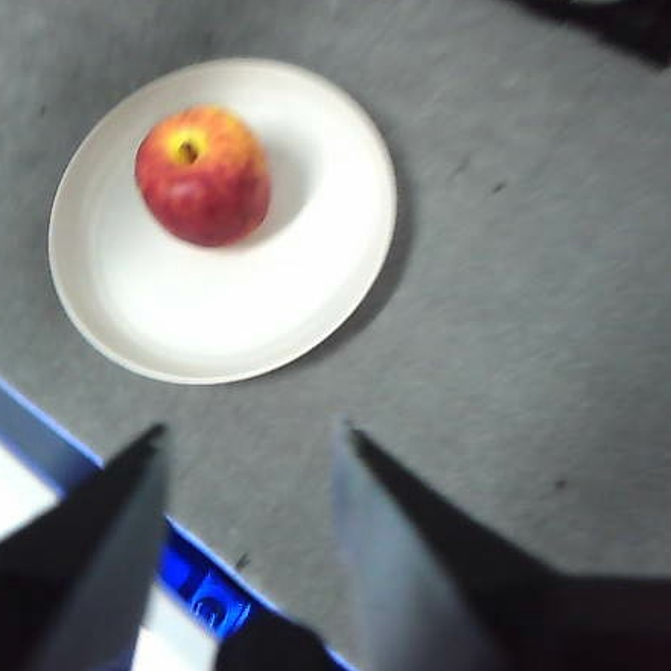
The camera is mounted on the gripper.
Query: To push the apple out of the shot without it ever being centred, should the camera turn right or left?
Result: Right
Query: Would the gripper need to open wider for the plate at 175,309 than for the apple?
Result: Yes
